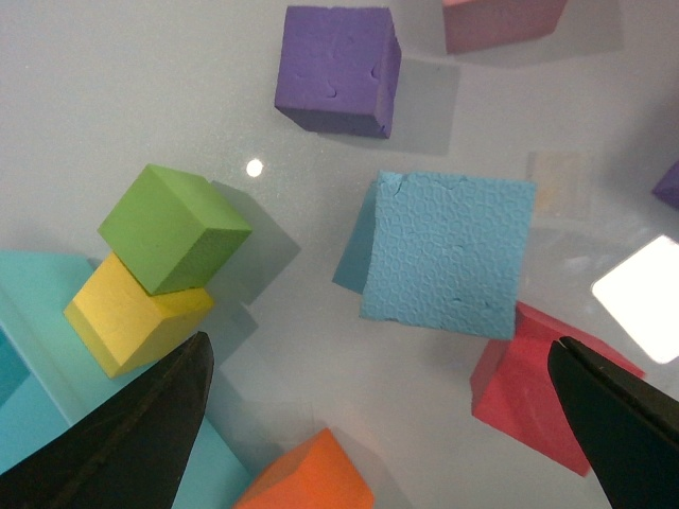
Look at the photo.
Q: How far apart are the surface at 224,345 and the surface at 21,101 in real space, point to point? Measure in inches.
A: About 11.5 in apart.
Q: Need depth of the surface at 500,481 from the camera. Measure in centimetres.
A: The surface at 500,481 sits about 27.1 cm away.
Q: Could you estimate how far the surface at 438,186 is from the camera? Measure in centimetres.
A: 17.0 cm.
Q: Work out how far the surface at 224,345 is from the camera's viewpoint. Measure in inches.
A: 12.7 in, roughly.
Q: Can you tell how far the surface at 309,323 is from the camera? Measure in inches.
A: The surface at 309,323 sits about 12.0 in away.
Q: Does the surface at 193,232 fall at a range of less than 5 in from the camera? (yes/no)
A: no
